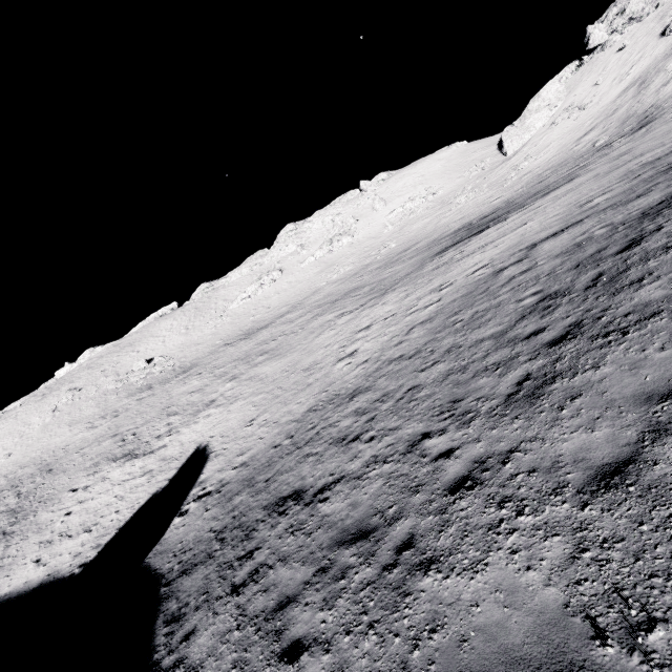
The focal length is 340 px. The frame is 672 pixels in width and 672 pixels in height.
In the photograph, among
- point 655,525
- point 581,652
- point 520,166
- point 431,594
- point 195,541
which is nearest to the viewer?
point 581,652

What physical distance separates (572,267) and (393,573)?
401 inches

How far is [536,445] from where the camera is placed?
5.46 metres

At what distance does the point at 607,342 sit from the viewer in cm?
645

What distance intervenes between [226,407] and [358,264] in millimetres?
34135

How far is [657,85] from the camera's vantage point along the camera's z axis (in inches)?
1344

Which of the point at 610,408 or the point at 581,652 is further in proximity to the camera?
the point at 610,408

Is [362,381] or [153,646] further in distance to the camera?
[362,381]

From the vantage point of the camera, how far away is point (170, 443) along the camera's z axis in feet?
85.3

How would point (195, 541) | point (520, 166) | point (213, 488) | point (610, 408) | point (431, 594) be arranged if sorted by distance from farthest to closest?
point (520, 166), point (213, 488), point (195, 541), point (610, 408), point (431, 594)

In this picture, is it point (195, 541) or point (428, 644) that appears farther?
point (195, 541)

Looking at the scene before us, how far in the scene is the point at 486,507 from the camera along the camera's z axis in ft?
16.7

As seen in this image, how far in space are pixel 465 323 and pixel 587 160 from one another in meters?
32.0

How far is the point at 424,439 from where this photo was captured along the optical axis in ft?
26.0

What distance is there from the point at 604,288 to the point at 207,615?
40.2 ft

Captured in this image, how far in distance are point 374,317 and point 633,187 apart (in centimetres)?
1418

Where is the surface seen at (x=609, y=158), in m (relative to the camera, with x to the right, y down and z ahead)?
(21.24, -13.82, 26.09)

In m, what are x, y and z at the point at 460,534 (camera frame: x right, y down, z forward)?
(1.85, 2.95, 4.98)

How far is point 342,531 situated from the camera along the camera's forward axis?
709 centimetres

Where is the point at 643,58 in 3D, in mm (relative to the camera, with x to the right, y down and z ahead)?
(36505, -33011, 39938)

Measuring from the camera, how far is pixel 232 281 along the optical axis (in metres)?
76.7

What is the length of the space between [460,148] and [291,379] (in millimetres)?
70306

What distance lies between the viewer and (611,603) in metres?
3.21
